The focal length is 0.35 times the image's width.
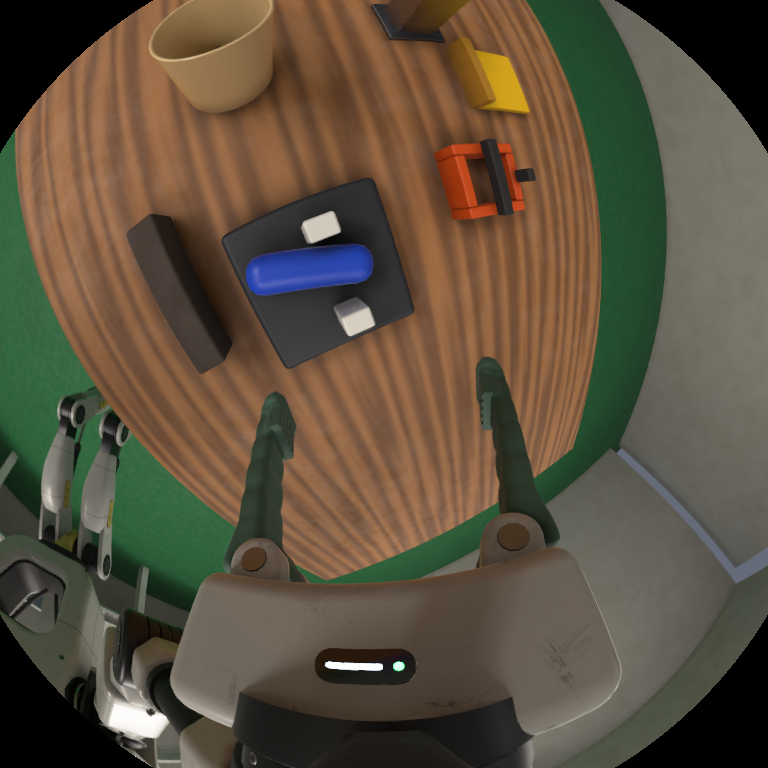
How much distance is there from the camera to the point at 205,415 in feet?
1.11

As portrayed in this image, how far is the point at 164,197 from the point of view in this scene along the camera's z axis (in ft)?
0.61

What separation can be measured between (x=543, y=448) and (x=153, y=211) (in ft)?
3.30

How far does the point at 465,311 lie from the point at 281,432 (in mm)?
340

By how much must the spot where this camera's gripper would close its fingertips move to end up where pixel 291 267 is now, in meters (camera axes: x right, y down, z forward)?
(-0.083, -0.115, 0.046)

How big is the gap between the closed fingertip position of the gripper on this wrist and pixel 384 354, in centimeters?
21.5

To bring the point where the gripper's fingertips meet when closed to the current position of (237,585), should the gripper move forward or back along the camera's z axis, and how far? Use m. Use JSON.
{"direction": "back", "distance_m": 0.130}

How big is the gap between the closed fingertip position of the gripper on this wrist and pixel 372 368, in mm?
217

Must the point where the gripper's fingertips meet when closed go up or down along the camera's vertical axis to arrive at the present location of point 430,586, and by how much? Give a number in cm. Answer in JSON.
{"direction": "down", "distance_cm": 3.5}

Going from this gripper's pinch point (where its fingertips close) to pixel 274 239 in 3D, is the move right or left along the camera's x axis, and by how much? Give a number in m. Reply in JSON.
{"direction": "left", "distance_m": 0.112}

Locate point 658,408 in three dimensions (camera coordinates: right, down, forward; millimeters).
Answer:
(4561, 407, 2810)

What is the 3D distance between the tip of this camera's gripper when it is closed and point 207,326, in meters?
0.21

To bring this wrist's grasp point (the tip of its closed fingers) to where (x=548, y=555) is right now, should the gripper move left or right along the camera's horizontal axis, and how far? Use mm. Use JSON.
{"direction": "right", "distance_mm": 38}

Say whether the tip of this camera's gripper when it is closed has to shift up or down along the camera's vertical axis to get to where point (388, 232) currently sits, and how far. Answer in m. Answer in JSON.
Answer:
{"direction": "up", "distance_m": 0.178}

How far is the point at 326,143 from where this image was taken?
221mm

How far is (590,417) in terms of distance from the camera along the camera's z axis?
8.541 ft

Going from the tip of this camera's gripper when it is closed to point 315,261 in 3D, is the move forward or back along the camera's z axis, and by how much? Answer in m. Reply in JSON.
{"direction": "forward", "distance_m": 0.051}

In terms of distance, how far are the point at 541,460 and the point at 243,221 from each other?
94.8 cm

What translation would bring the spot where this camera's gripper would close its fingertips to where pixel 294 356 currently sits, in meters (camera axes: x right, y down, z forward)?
(-0.105, -0.040, 0.132)

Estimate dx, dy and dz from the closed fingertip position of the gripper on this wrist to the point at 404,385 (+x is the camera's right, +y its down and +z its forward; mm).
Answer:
(34, -5, 248)
